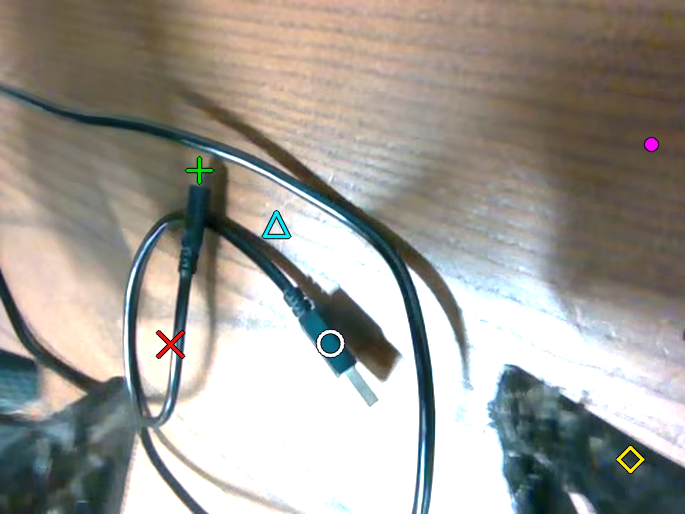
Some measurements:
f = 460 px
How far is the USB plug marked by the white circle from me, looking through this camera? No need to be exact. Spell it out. One hundred forty millimetres.
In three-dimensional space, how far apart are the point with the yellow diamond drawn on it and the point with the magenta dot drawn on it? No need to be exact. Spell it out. Seventy-one millimetres.
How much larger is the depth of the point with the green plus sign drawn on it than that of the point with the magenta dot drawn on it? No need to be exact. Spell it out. Fifty-three millimetres.
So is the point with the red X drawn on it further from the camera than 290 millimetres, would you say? No.
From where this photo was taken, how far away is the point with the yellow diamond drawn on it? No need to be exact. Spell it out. Sixty-seven millimetres.
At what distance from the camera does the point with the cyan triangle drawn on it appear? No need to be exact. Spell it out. One hundred fifty-one millimetres.
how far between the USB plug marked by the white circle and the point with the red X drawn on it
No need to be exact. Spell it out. Eighty-one millimetres.
